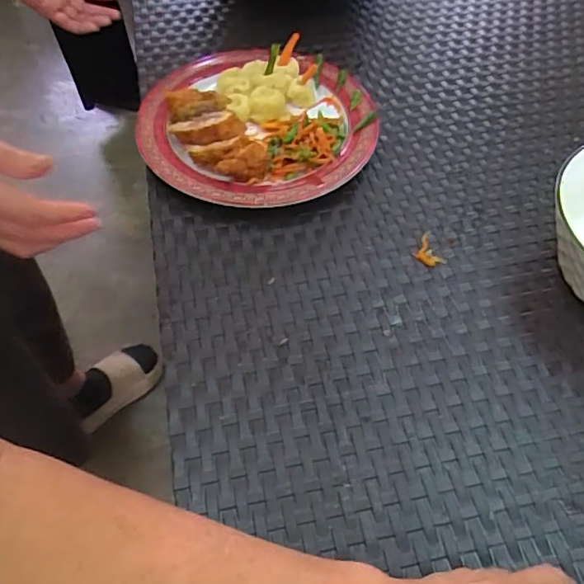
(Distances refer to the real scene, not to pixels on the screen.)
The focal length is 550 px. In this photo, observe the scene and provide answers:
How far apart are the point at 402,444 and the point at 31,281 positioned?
2.040 feet

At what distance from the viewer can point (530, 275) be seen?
1.630 feet

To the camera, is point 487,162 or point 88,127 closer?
point 487,162

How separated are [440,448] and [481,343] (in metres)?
0.101

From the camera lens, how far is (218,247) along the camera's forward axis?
508mm

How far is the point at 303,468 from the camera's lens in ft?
1.286

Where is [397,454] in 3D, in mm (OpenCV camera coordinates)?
(77, 119, 399)

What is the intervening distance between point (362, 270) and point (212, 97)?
9.11 inches

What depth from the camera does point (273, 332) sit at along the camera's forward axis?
0.456 m

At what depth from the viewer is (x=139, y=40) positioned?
0.673 m

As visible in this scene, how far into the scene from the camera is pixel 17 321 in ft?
2.516

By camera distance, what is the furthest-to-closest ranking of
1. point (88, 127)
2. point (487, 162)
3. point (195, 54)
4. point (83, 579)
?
point (88, 127)
point (195, 54)
point (487, 162)
point (83, 579)

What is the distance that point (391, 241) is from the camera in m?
0.517

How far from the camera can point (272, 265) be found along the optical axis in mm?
493

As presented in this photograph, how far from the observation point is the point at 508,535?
36.5cm

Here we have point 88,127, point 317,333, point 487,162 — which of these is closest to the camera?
point 317,333

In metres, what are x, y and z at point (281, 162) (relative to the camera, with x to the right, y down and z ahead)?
(-0.010, -0.129, 0.542)

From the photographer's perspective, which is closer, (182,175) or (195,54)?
(182,175)

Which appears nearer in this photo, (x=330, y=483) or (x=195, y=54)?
(x=330, y=483)

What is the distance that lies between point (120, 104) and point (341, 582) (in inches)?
66.88

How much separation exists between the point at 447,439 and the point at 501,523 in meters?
0.065

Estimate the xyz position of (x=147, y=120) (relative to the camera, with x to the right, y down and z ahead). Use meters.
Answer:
(-0.148, -0.176, 0.561)

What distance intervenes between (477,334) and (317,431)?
0.161 m
